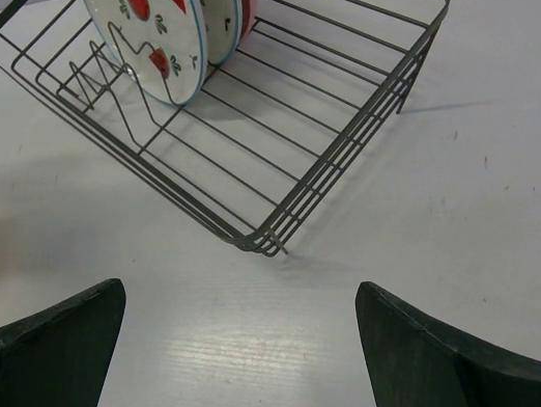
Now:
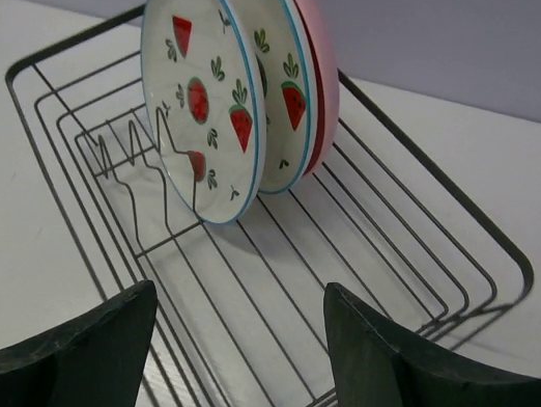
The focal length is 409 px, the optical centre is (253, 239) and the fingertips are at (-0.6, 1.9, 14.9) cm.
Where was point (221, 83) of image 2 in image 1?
out of view
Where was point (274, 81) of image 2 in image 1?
out of view
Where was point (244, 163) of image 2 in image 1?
[189, 24]
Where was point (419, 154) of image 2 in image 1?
out of view
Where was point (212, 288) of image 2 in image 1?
[217, 155]
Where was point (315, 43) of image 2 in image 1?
out of view
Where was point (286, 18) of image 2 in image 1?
out of view
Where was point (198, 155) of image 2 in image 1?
[157, 53]
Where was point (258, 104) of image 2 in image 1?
out of view
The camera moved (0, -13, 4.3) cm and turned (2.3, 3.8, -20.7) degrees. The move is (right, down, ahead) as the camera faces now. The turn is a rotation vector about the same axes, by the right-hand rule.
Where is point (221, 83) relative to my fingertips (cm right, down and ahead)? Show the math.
Same point in image 1: out of view, so can't triangulate
Depth ≈ 30.9 cm
Right of the camera = (x - centre x) × depth / focal length = (221 - 253) × 30.9 / 409 = -2.4 cm
Down from the camera = (y - centre y) × depth / focal length = (83 - 239) × 30.9 / 409 = -11.8 cm
Offset = (right, down, depth) - fingertips = (-2.4, -11.8, 30.9) - (-0.6, 1.9, 14.9) = (-1.8, -13.7, 16.0) cm
Is that point where the fingertips would close? no
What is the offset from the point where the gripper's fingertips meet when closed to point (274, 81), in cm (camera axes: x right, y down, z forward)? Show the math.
Same point in image 1: out of view, so can't triangulate
Depth ≈ 32.2 cm
Right of the camera = (x - centre x) × depth / focal length = (274 - 253) × 32.2 / 409 = 1.7 cm
Down from the camera = (y - centre y) × depth / focal length = (81 - 239) × 32.2 / 409 = -12.4 cm
Offset = (right, down, depth) - fingertips = (1.7, -12.4, 32.2) - (-0.6, 1.9, 14.9) = (2.3, -14.3, 17.3) cm
Is that point where the fingertips would close? no
